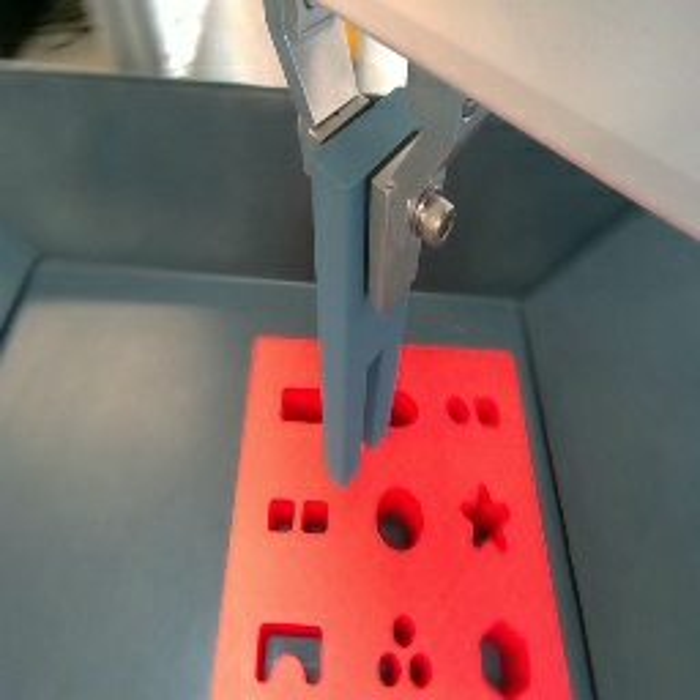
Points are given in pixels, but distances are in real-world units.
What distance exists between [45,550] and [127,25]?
1.165 ft

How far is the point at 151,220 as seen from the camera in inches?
16.89

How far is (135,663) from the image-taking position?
0.31 metres

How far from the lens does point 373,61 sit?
42.4 cm

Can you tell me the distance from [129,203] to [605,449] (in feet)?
1.54

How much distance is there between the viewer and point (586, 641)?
0.33 meters

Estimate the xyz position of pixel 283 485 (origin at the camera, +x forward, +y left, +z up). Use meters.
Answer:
(0.321, 0.045, -0.077)

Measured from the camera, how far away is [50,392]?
396mm

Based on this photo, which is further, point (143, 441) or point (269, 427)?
point (143, 441)

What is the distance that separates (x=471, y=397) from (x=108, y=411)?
1.076ft

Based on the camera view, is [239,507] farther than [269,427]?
No

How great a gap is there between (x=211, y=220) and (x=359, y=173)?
35.1 centimetres

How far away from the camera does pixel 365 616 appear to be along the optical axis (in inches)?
11.27

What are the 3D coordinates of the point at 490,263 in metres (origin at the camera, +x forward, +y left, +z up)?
(0.449, -0.157, 0.068)

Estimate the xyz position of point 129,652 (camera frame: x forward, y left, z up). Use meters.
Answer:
(0.312, 0.157, -0.168)

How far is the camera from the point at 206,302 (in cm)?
45.1

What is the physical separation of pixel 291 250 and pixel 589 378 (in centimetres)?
30.2

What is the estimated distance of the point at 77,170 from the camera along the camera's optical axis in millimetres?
398

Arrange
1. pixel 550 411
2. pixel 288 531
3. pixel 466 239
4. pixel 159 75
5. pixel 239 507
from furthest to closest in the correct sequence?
pixel 466 239, pixel 550 411, pixel 159 75, pixel 288 531, pixel 239 507

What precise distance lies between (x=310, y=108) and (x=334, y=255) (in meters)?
0.03

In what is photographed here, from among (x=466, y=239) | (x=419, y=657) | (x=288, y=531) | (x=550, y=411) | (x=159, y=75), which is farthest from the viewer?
(x=466, y=239)

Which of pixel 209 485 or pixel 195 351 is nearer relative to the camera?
pixel 209 485

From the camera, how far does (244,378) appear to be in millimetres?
415
